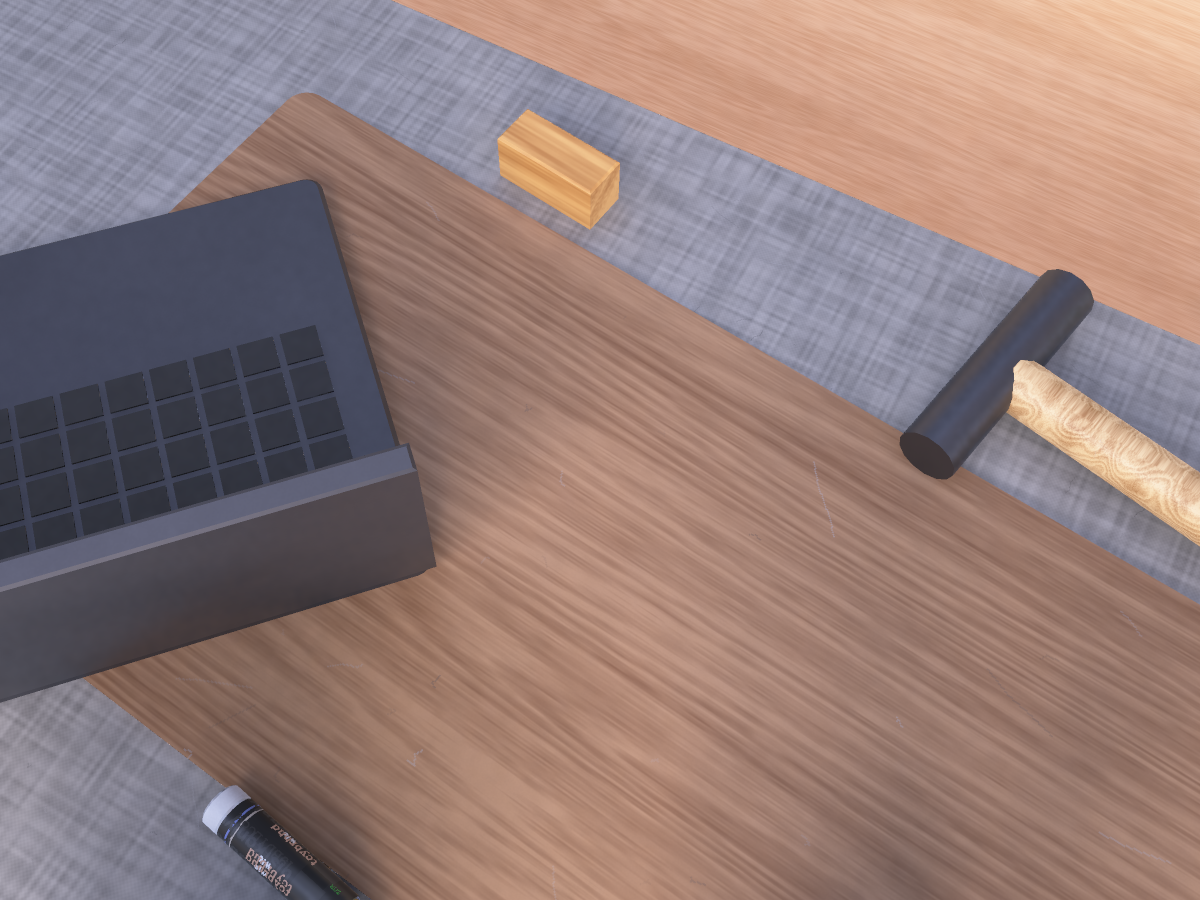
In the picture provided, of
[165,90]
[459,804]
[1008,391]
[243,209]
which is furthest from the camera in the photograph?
[165,90]

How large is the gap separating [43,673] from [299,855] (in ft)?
0.375

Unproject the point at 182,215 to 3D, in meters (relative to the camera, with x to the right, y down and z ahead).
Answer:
(-0.192, -0.108, 0.597)

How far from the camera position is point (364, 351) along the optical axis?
565 mm

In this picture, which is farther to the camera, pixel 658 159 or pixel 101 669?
pixel 658 159

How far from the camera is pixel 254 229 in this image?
23.38 inches

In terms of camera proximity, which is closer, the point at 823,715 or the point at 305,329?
the point at 823,715

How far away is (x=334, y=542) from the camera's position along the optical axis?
405 millimetres

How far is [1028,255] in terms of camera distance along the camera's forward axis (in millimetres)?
1058

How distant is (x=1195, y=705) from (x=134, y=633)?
403 mm

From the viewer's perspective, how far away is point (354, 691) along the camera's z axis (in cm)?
50.9

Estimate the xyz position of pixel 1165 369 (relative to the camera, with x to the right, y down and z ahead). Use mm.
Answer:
(255, -36, 584)

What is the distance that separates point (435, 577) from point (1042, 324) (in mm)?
281

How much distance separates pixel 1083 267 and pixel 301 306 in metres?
0.701

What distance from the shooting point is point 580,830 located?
1.594 feet

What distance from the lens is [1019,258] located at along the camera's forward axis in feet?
3.498

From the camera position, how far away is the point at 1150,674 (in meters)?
0.517

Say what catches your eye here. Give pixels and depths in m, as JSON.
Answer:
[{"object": "block", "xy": [559, 168], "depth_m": 0.595}]
